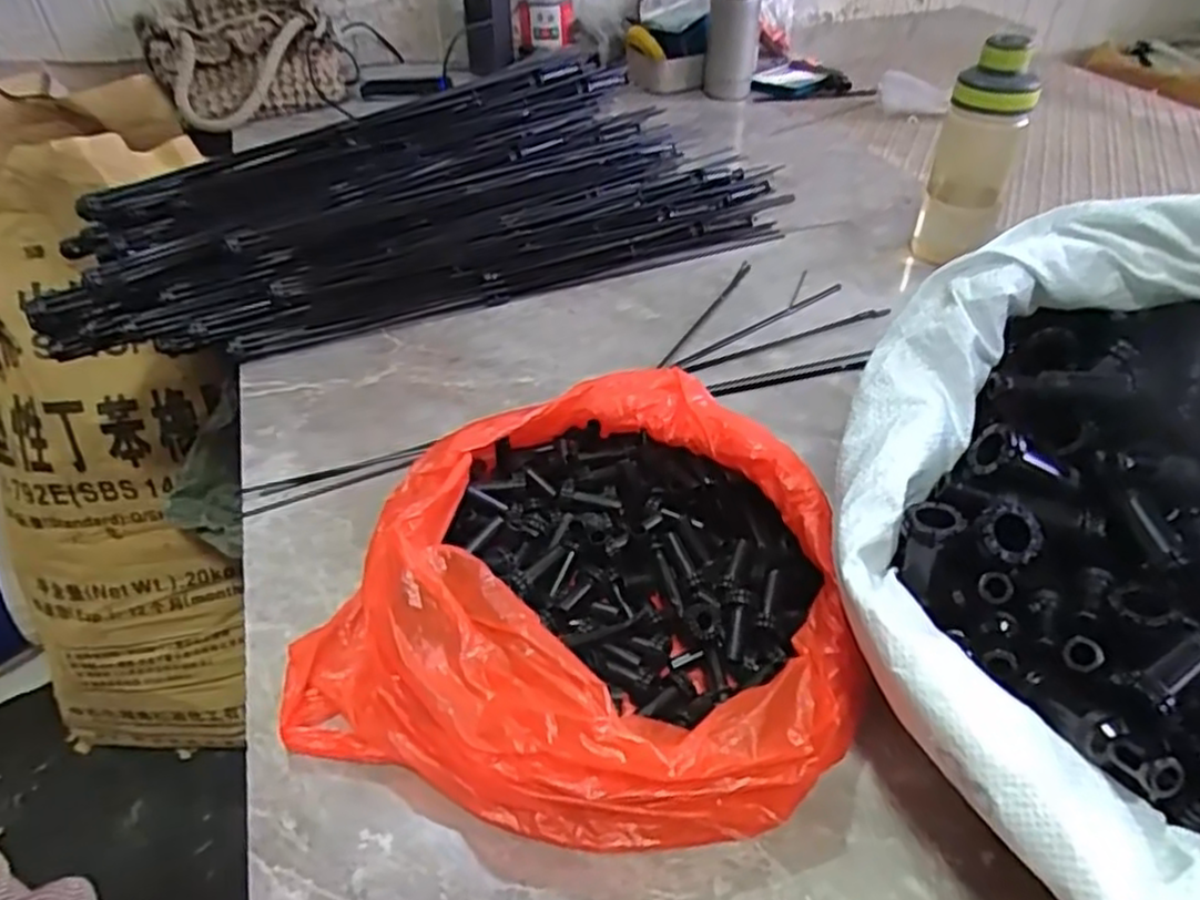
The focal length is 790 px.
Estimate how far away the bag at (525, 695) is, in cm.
43.4
